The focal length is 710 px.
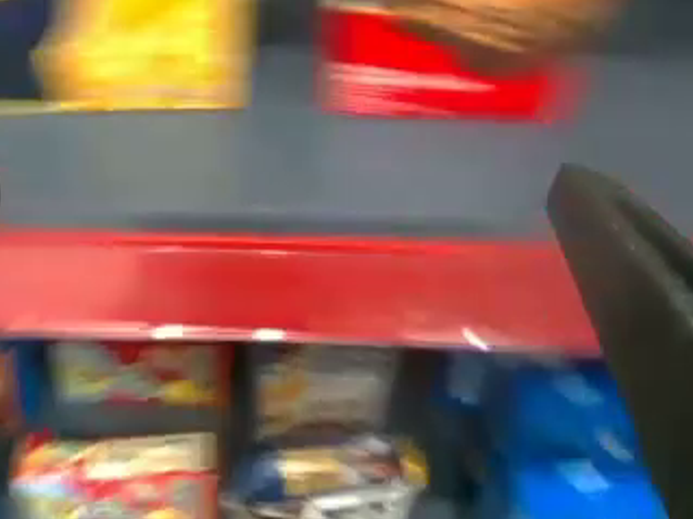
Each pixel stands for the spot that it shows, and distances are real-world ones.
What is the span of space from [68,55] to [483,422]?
1.499 ft

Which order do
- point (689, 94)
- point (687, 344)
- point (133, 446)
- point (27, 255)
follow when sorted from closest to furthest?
point (687, 344) < point (27, 255) < point (689, 94) < point (133, 446)

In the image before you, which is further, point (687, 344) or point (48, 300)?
point (48, 300)

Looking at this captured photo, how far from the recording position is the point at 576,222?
123 mm

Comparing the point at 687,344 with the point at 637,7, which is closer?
the point at 687,344

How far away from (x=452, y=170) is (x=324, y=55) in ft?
0.306

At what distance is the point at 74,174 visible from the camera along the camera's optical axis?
0.858ft

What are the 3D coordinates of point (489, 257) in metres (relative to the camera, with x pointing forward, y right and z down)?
(0.273, 0.050, -0.001)

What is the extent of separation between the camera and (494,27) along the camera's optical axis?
0.952 ft

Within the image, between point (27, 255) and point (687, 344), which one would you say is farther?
point (27, 255)

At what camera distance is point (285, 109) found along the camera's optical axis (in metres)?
0.308

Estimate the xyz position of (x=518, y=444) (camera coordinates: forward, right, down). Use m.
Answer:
(0.548, 0.119, 0.131)

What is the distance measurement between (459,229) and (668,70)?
18.1 centimetres

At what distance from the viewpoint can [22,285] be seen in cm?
24.1

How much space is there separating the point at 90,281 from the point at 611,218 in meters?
0.187

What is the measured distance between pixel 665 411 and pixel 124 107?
245 mm

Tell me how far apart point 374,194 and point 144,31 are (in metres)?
0.110

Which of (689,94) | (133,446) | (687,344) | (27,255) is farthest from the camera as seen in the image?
(133,446)

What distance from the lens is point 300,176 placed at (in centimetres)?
27.9

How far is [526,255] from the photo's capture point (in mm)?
277

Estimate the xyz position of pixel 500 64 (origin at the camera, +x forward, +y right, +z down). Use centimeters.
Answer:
(30.4, 6.1, -8.0)

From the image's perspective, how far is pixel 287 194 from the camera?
0.271 m

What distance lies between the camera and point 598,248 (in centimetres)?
11.7
